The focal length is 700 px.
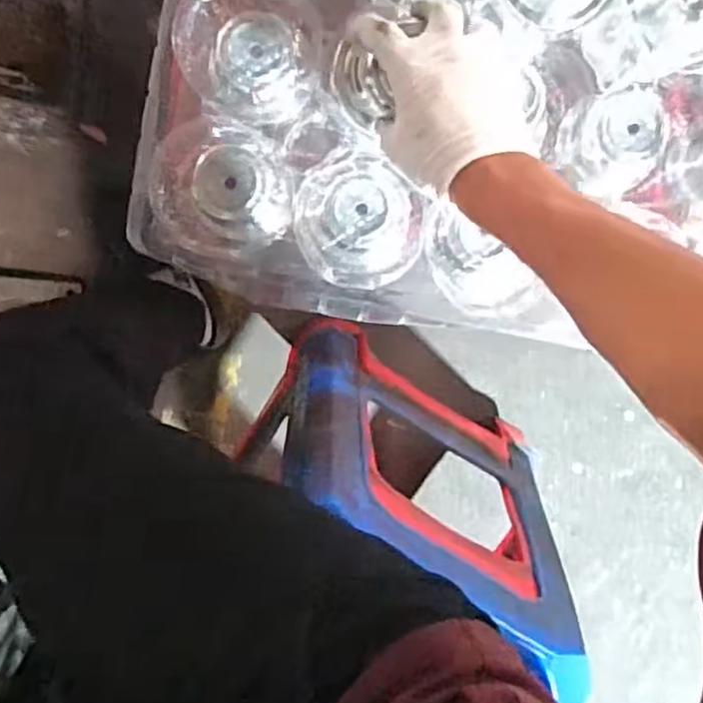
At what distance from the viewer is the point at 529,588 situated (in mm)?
609

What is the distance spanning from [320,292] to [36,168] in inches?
23.31

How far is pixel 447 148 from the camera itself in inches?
16.43

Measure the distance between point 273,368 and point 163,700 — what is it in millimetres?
596

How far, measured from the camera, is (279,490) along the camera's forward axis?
1.539 feet

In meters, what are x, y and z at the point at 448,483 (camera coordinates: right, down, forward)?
(0.140, 0.184, 1.009)

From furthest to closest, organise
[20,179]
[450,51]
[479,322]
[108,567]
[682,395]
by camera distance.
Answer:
[20,179] > [479,322] > [108,567] > [450,51] > [682,395]

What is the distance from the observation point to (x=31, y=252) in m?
0.99

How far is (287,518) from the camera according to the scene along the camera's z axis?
458 mm

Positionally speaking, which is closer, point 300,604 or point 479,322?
point 300,604

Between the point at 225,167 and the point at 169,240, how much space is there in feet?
0.24

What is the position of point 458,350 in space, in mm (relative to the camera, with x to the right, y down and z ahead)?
(157, -5, 1016)

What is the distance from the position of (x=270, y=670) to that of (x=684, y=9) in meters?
0.52

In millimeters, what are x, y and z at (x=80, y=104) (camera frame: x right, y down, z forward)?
(-351, -323, 907)

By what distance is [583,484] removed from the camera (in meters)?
1.04

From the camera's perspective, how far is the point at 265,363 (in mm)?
997

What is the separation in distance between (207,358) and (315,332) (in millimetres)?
177

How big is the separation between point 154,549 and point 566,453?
72.1cm

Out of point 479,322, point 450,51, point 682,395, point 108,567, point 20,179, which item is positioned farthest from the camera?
point 20,179

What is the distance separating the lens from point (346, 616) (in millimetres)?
435

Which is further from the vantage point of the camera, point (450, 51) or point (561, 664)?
point (561, 664)

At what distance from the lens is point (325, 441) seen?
2.029 ft

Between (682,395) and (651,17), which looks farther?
(651,17)
